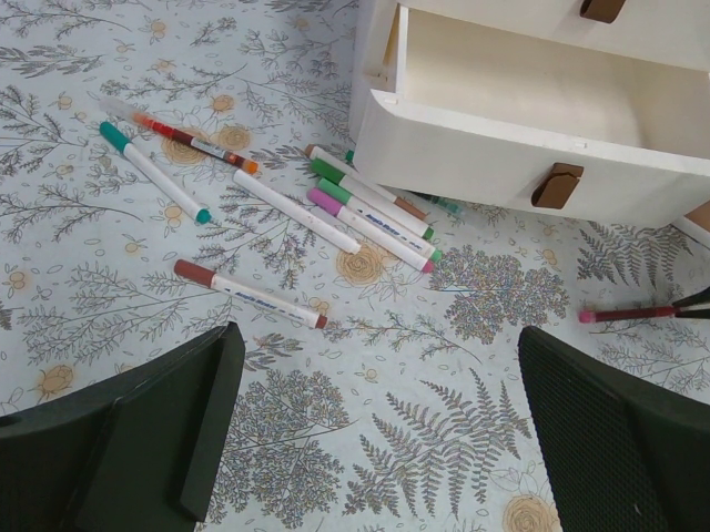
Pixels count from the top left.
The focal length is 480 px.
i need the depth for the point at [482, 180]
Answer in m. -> 0.321 m.
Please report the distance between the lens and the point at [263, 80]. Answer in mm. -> Close to 463 mm.
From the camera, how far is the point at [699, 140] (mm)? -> Roughly 335 mm from the viewpoint.
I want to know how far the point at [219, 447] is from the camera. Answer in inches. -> Depth: 5.1 in.
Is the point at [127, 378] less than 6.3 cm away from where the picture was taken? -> no
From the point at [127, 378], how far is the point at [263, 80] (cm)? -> It's about 41.6 cm.
